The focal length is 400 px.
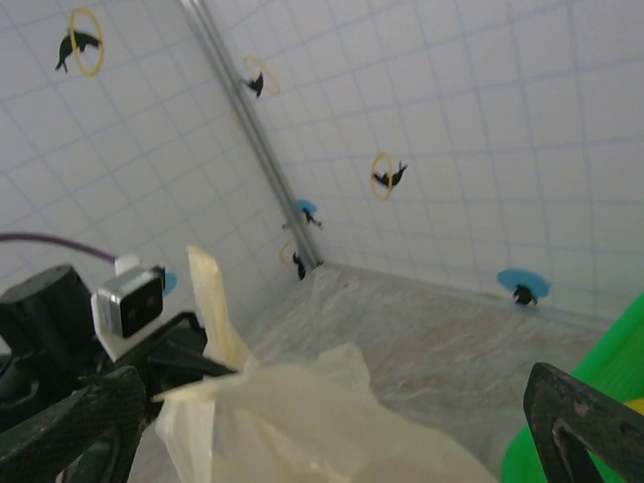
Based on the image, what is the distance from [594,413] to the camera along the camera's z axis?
0.229 feet

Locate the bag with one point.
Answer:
(302, 423)

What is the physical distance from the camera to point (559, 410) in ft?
0.262

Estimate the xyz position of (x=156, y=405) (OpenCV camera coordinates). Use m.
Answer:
(-0.136, 0.131, 0.313)

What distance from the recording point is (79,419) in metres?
0.072

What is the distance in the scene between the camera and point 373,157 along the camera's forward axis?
756mm

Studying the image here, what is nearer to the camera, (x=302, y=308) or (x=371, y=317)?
(x=371, y=317)

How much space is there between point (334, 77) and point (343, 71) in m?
0.028

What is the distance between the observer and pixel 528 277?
0.666m

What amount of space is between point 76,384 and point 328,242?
73.6 centimetres

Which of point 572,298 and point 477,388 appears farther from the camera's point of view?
point 572,298

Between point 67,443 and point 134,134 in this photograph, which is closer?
point 67,443

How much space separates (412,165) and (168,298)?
59.1 cm

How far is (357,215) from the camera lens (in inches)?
35.17

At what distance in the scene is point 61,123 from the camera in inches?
27.84

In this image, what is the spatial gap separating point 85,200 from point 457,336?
72.9 centimetres

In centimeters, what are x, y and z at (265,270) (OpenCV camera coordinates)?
(-15.9, 7.3, 103.1)

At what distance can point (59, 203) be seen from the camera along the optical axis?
71.9cm
